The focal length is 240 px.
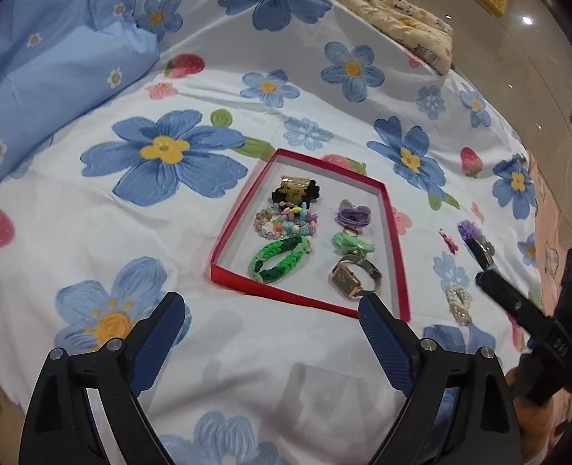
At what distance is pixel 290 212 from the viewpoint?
1.018 feet

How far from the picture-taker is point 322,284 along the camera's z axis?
0.257 m

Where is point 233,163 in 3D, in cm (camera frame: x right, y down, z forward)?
(-8.3, -11.0, 36.1)

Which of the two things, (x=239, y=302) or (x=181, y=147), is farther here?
(x=181, y=147)

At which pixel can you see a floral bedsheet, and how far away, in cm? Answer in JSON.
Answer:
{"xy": [91, 247], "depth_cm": 18.3}

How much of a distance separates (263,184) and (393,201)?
260 mm

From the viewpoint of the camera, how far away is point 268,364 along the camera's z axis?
14.0 centimetres

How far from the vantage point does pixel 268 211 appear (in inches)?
12.24

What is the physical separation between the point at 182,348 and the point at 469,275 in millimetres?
487

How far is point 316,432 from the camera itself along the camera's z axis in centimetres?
12.6

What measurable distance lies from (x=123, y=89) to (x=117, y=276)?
50.5 cm

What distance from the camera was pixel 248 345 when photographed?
0.489 feet

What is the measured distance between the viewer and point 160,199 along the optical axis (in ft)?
0.861

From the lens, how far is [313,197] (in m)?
0.360

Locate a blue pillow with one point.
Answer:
[53,67]

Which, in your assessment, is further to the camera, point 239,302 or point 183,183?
point 183,183

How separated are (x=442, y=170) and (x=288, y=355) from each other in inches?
28.86

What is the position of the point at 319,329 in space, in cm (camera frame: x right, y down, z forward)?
(2.9, 8.0, 18.2)

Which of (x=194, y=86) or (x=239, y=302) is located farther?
(x=194, y=86)
